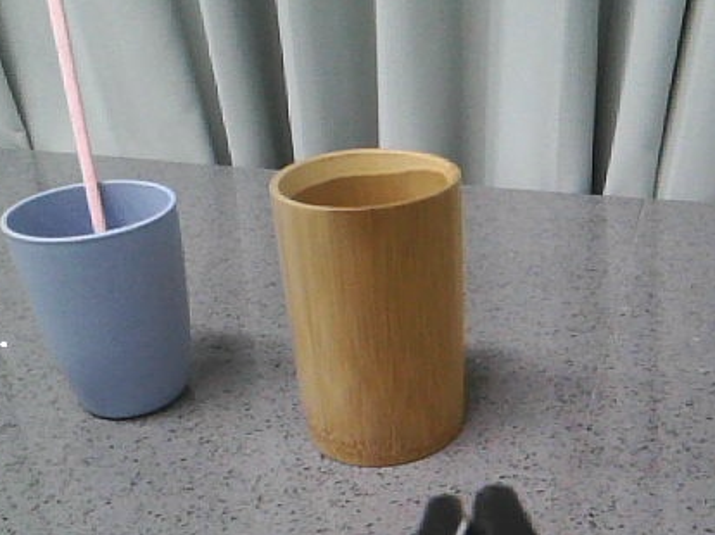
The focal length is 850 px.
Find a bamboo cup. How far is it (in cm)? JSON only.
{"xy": [370, 221], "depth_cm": 33.6}
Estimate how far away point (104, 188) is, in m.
0.439
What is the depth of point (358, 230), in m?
0.337
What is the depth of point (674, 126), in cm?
67.7
